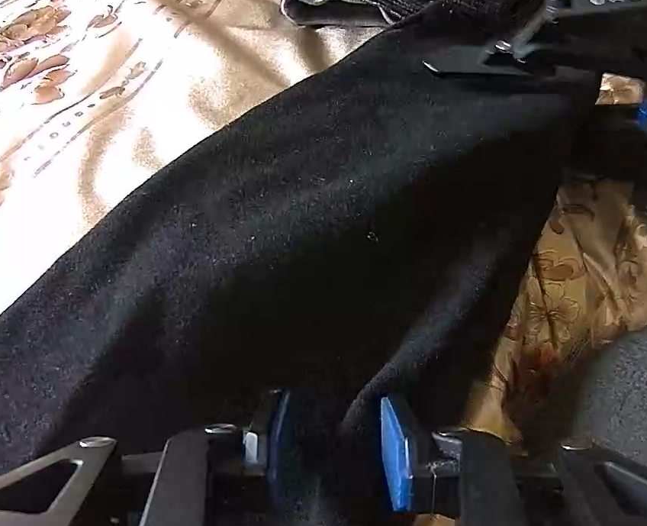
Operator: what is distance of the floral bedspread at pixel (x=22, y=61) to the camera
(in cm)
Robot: 36.0 centimeters
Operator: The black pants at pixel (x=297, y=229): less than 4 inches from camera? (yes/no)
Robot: no
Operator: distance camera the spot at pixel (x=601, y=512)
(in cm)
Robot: 6.7 centimeters
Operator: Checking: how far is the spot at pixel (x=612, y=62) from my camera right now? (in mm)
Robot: 194 millimeters
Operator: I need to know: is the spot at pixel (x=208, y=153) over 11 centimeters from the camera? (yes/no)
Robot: yes
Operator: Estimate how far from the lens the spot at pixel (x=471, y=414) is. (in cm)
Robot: 17.2 centimeters
